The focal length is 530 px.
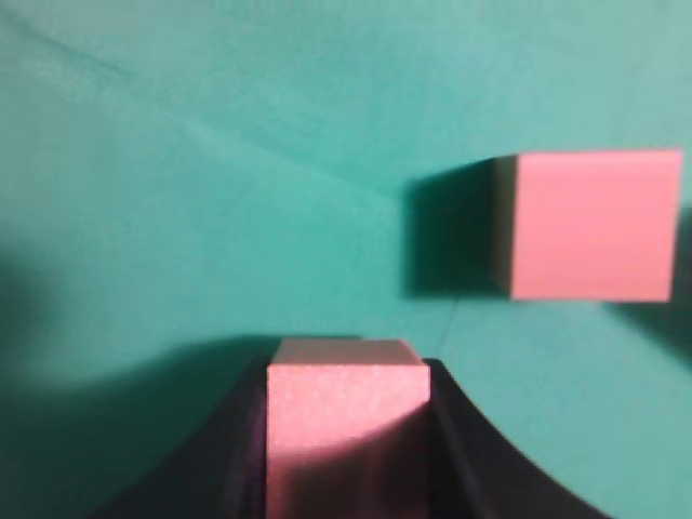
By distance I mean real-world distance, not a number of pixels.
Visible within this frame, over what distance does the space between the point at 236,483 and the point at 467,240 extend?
8.6cm

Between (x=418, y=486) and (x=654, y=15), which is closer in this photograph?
(x=418, y=486)

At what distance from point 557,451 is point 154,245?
123 mm

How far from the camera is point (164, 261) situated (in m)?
0.149

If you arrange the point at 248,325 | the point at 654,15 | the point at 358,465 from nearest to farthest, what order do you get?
the point at 358,465 → the point at 654,15 → the point at 248,325

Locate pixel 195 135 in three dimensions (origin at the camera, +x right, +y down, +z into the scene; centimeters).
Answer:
(-4.1, -2.8, 14.3)

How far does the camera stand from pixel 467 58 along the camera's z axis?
131 millimetres

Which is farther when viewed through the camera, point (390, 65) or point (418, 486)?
point (390, 65)

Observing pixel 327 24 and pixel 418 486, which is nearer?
pixel 418 486

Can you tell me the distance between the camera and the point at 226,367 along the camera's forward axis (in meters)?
0.151

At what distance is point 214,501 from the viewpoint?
0.067 m

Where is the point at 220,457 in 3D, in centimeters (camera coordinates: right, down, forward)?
(-1.9, 3.2, 7.8)

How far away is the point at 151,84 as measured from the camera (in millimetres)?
143

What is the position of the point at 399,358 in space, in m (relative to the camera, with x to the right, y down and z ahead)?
(0.010, 0.023, 0.105)

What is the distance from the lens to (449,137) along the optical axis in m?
0.135

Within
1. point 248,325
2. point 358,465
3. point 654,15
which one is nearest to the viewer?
point 358,465

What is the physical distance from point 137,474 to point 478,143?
0.136 metres

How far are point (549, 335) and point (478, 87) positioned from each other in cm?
6.6

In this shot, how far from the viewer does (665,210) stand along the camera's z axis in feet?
0.337

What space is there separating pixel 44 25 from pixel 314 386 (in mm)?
123

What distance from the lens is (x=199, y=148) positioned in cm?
14.4

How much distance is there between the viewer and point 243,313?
14.8 centimetres

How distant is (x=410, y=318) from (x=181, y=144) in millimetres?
78
